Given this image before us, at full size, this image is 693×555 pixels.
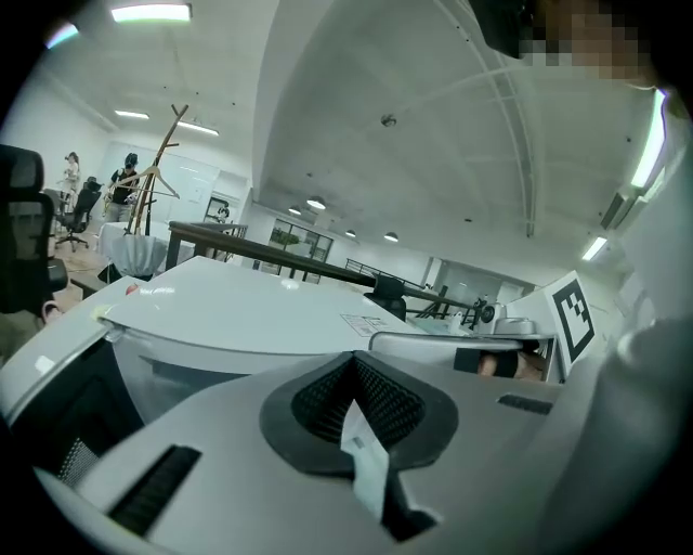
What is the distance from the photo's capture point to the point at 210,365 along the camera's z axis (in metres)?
0.097

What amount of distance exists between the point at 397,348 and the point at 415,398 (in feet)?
0.162

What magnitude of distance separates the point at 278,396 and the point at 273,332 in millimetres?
101

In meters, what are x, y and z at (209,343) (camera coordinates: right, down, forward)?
(-0.104, 0.052, 0.096)

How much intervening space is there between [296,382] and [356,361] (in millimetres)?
43

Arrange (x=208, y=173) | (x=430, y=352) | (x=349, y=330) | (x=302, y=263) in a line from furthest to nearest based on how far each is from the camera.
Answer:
(x=208, y=173)
(x=302, y=263)
(x=349, y=330)
(x=430, y=352)

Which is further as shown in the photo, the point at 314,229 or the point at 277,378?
the point at 314,229

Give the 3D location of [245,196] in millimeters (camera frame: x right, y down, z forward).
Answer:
(-2671, -1999, 3630)

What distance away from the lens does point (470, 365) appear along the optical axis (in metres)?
0.079

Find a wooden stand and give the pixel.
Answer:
(167, 138)

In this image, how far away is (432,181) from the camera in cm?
251.7

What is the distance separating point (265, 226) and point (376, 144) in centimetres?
421.1

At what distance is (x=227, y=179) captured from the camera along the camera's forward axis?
3.274 metres

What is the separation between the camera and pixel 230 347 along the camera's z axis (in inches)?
4.06

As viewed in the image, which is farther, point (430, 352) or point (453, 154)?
point (453, 154)

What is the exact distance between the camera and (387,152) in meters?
2.252

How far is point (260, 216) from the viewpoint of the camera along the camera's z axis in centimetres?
479.8

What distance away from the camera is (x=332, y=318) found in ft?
0.767
